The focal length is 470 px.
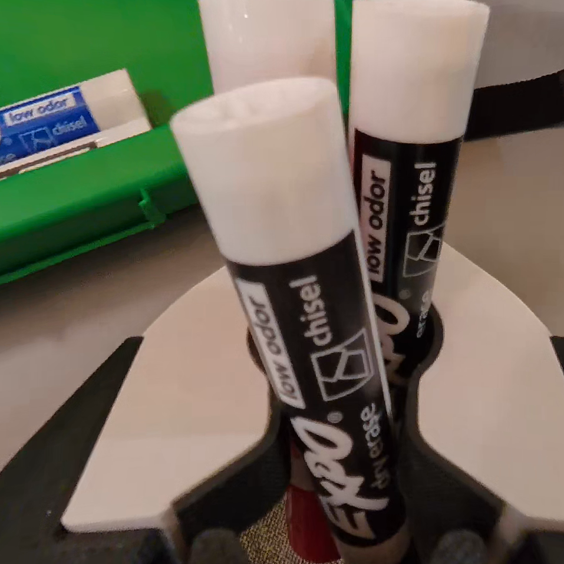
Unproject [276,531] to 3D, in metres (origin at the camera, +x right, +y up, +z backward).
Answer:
(0.000, -0.081, -0.152)

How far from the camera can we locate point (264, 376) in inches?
3.47

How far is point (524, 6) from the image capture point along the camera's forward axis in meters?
0.202

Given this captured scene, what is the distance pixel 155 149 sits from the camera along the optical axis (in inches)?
5.33

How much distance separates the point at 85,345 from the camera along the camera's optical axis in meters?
0.177

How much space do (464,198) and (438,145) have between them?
0.136 meters

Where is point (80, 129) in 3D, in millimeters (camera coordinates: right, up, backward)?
(-66, 50, -172)

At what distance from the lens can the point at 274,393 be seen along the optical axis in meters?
0.080

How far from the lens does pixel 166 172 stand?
0.135m

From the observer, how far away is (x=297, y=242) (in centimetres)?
5.5

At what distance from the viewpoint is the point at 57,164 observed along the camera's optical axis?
0.135 m

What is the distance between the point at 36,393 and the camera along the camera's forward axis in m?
0.174

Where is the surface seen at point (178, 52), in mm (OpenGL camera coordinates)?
(-38, 87, -193)
